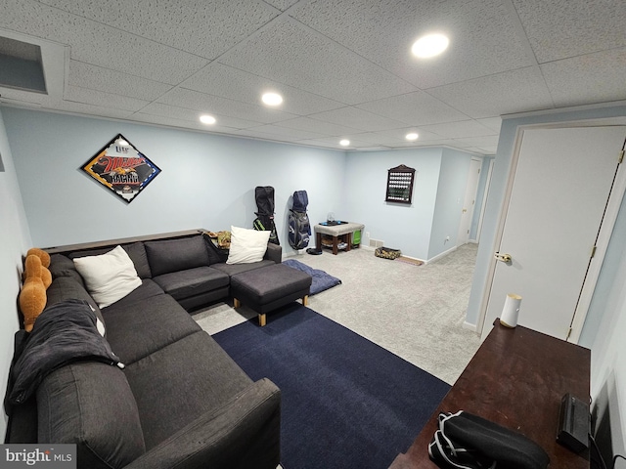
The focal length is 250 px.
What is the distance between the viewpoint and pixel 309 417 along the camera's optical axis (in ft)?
5.64

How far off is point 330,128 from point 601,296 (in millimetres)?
2947

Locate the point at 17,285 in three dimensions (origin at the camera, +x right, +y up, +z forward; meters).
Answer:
(-1.87, -0.33, 1.59)

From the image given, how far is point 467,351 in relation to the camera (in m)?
2.43

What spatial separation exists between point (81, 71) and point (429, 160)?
4.74m

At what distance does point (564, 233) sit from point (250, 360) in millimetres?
2864

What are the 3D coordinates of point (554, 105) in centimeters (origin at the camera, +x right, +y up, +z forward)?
(183, 98, 191)

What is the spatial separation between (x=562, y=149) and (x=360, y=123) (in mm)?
1744

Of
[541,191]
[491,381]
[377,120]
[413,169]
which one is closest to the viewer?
[491,381]

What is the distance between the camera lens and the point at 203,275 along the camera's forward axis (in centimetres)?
294

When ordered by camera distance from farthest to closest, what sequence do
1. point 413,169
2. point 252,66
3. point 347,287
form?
point 413,169 > point 347,287 > point 252,66

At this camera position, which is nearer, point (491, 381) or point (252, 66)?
point (491, 381)

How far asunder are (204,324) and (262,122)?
234 centimetres

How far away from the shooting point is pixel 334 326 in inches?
108

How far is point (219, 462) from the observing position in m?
0.94

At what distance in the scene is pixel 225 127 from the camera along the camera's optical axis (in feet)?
10.7

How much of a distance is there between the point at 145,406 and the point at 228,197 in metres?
3.21

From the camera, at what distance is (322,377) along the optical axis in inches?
81.1

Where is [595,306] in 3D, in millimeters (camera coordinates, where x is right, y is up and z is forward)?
(2253, -574, 2006)

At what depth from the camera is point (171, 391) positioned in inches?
54.4

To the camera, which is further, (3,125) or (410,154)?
(410,154)

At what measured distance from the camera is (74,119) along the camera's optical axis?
2.67 meters

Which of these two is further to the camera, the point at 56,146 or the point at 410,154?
the point at 410,154
